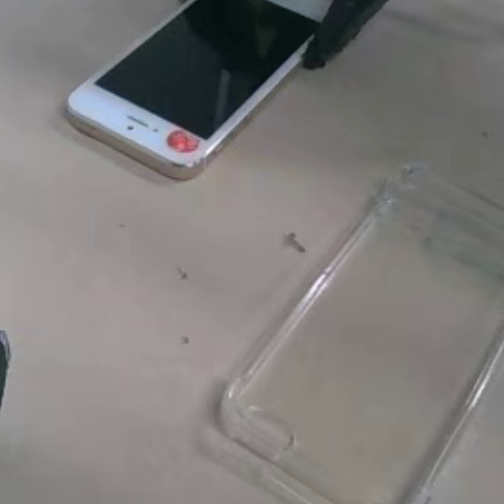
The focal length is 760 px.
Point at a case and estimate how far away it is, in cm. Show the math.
Location: (398, 350)
Edges: (290, 301), (480, 403)
Size in pixels = sqrt((480 - 290)^2 + (403 - 301)^2) = 216 px
Physical size: about 6.2 cm
Depth = focal length * physical size / size in pixels = 760 * 6.2 / 216 = 21.8 cm
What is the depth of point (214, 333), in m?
0.220
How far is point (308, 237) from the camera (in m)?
0.245
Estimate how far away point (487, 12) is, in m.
0.323
